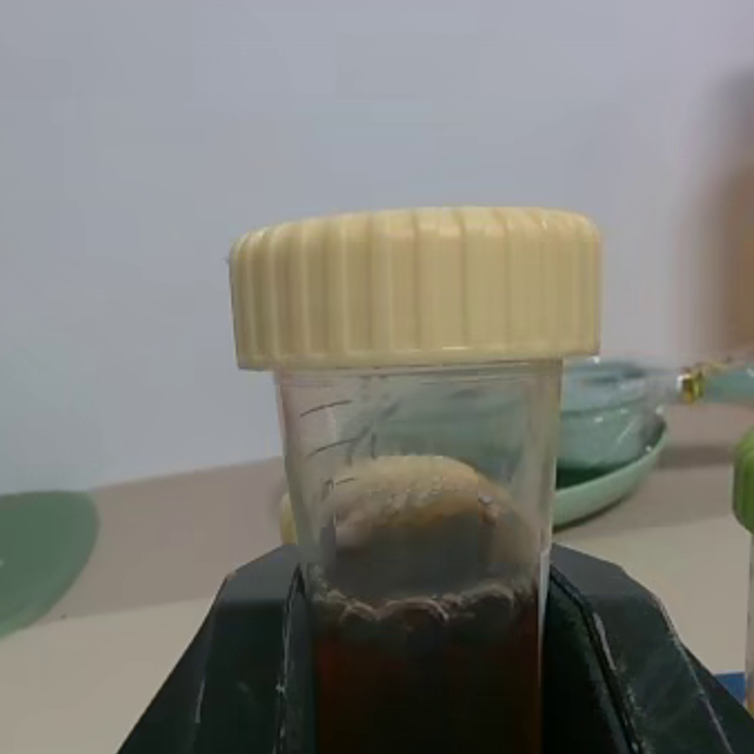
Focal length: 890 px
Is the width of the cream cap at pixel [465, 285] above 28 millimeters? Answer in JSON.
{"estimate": false}

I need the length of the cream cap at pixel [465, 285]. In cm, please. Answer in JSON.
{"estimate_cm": 3.1}

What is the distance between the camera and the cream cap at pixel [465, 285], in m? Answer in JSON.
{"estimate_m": 0.066}

